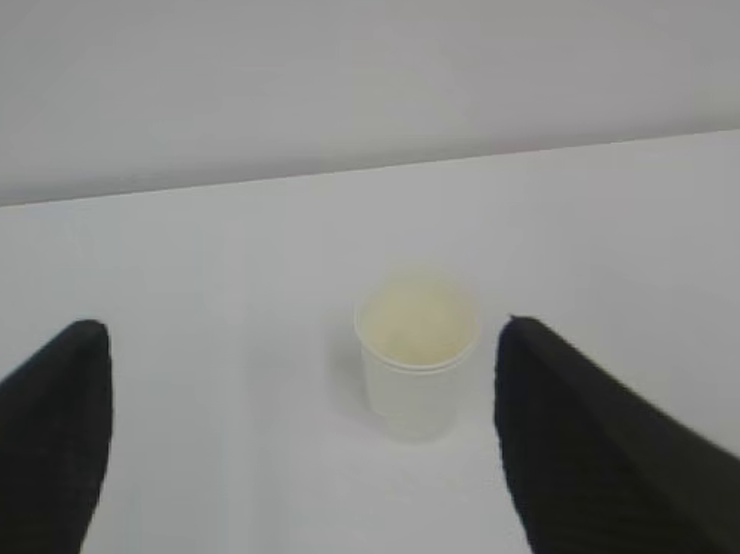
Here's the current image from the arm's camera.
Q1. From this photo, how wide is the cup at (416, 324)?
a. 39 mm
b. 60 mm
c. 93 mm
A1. b. 60 mm

